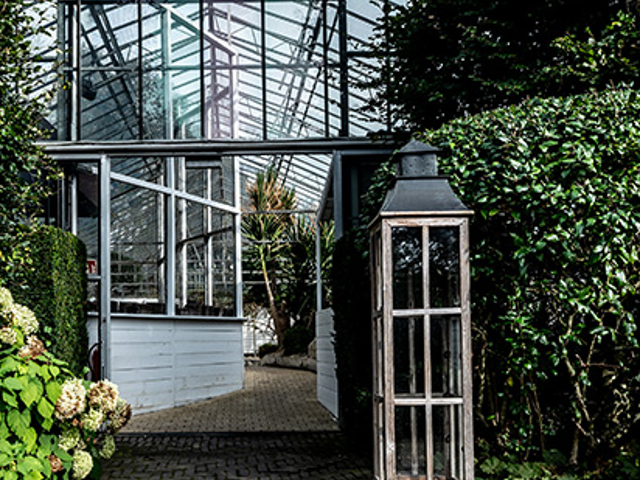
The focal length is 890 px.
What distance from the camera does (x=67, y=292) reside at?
27.9 feet

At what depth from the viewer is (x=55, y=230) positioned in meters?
8.40

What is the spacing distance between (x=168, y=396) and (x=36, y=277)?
467 cm

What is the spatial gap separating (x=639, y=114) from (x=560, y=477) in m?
2.09

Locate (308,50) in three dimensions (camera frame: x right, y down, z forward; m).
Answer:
(-0.15, -2.24, 10.55)

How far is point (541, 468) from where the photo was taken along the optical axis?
5351 millimetres

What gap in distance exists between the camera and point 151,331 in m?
11.7

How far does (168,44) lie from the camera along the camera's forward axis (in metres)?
10.6

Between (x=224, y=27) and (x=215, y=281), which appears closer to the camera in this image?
(x=224, y=27)

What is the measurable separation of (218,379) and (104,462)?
665 centimetres

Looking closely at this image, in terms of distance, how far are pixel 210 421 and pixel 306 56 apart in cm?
444

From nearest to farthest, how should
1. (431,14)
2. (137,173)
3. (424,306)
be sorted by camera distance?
1. (424,306)
2. (431,14)
3. (137,173)

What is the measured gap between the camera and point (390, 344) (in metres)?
4.68

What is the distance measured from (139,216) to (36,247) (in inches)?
174

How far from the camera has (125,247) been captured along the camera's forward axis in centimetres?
1207

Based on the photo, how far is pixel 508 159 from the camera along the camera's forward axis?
5091 millimetres

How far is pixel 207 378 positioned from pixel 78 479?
7.31 m

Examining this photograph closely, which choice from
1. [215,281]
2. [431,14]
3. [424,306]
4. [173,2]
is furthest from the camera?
[215,281]

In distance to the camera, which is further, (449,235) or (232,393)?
(232,393)

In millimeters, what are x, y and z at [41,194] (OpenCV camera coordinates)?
(-2104, -340, 6541)

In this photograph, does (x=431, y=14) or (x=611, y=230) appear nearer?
(x=611, y=230)

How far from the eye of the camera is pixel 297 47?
10576 millimetres

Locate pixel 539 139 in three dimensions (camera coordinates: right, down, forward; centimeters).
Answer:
(120, -56, 513)
